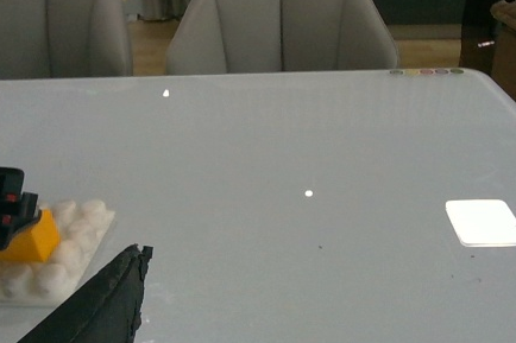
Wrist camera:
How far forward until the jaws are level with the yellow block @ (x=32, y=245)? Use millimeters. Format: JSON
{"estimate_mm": 238}
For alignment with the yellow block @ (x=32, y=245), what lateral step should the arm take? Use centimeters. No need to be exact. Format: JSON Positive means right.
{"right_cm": -23}
